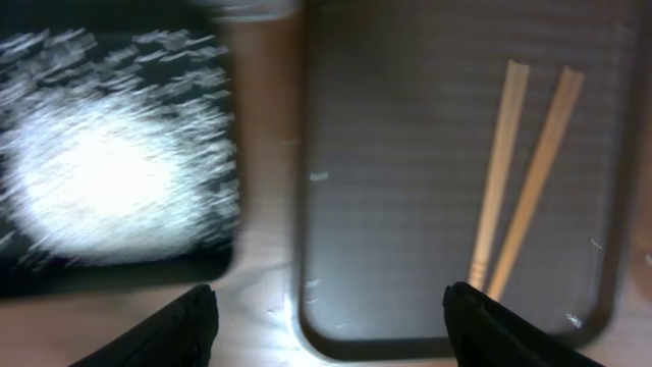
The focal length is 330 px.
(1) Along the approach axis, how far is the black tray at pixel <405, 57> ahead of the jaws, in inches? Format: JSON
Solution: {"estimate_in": 8.1}
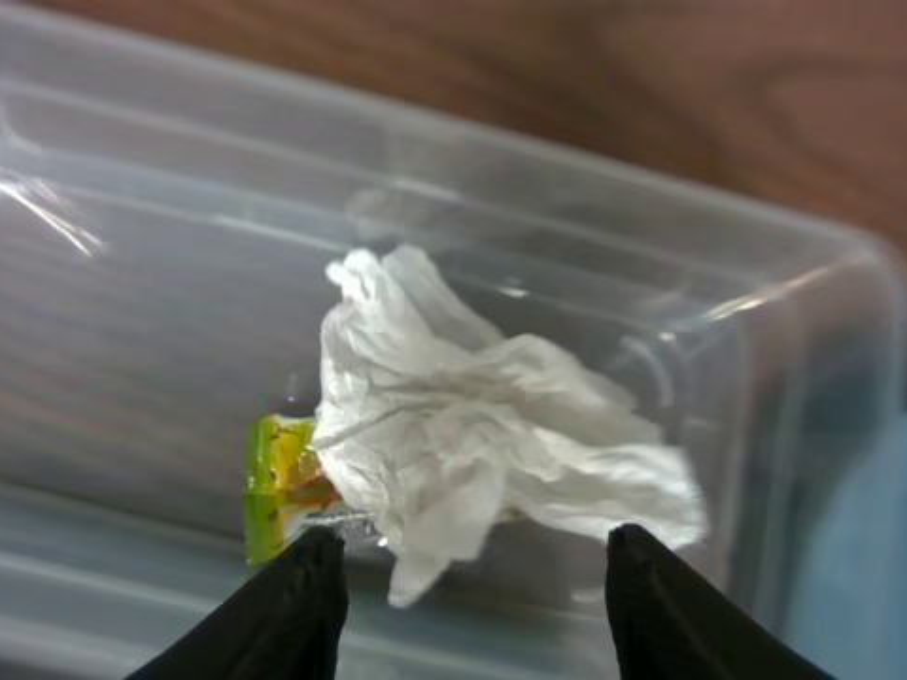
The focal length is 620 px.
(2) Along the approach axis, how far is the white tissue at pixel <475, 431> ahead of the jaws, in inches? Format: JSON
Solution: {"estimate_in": 3.4}
